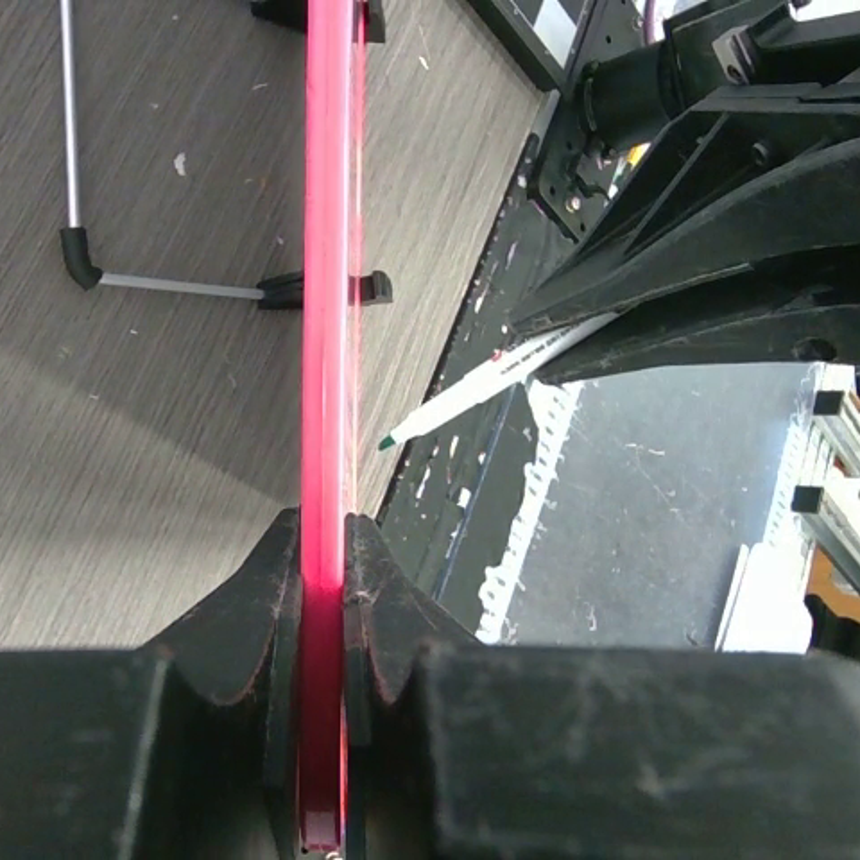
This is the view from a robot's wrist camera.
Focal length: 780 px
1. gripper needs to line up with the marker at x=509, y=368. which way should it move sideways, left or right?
right
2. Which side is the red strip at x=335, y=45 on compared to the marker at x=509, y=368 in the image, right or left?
left
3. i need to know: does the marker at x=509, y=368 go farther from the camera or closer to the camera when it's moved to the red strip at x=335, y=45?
closer
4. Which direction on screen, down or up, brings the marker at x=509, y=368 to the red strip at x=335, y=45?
up
